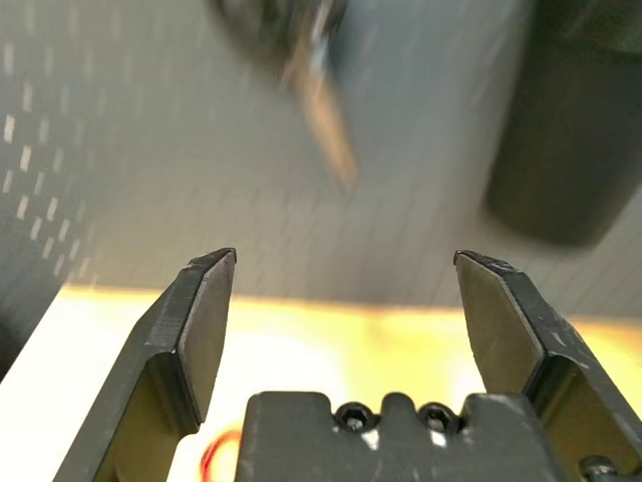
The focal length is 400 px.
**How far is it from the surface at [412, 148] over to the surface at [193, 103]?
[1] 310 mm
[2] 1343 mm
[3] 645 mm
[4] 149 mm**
4

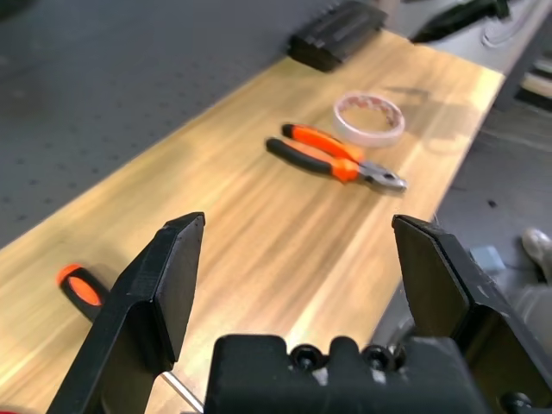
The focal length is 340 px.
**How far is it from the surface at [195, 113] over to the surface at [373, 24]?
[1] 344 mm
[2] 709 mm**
1

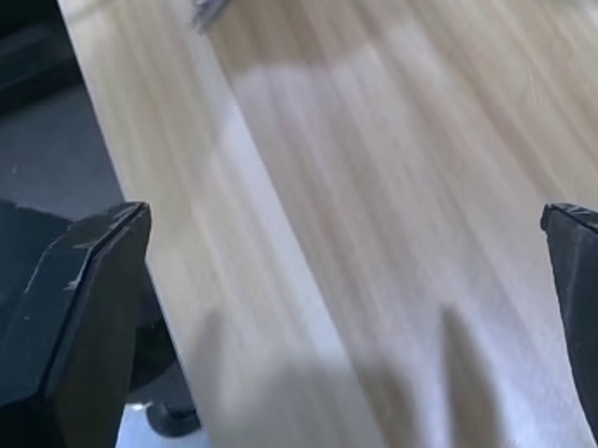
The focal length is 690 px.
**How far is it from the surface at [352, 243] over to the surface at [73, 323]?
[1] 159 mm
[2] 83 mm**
1

